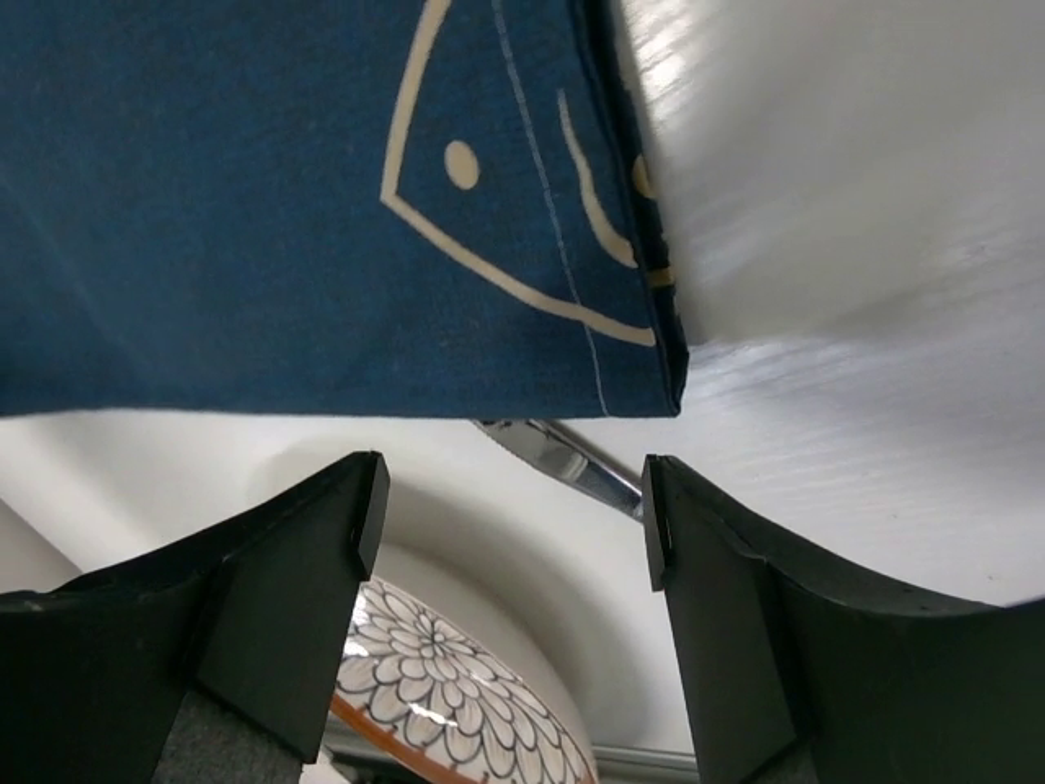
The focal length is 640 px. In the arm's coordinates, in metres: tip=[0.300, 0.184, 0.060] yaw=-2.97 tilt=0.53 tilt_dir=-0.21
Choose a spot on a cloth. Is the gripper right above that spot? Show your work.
Cloth: pixel (314, 204)
Spot straight below the gripper: (593, 368)
Error right in the image ~ -0.091 m
Error up in the image ~ 0.031 m
Image right, in the arm's axes = (cos(yaw), sin(yaw)) = (cos(-2.97), sin(-2.97)) = (-0.985, -0.171)
Image up, in the arm's axes = (-sin(yaw), cos(yaw)) = (0.171, -0.985)
Move = error right * image right + error up * image up = -0.091 * (-0.985, -0.171) + 0.031 * (0.171, -0.985) = (0.095, -0.015) m
Target = tip + move = (0.300, 0.184) + (0.095, -0.015) = (0.395, 0.169) m
Distance to move = sqrt(0.095**2 + (-0.015)**2) = 0.096 m
Lined up (within 0.02 m)? 0.096 >= 0.02, so no
